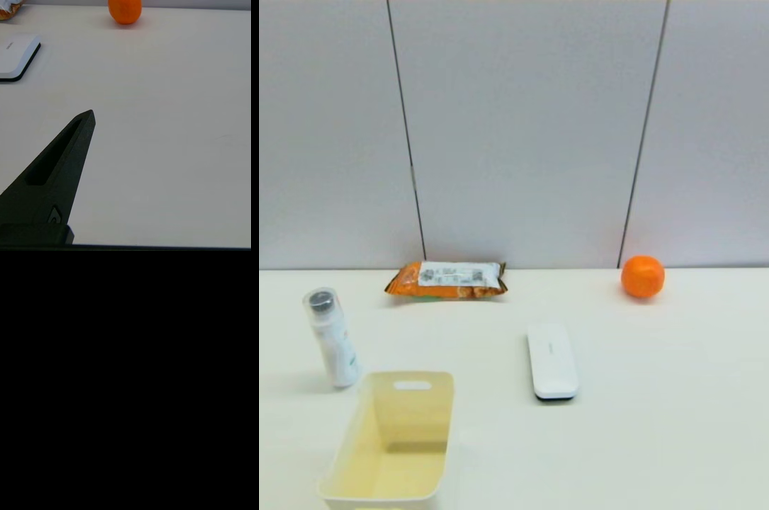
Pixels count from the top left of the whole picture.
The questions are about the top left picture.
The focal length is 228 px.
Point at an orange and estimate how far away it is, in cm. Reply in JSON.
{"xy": [124, 11], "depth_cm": 51.3}
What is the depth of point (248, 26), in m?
0.577
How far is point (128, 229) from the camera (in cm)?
24.5
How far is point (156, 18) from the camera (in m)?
0.595
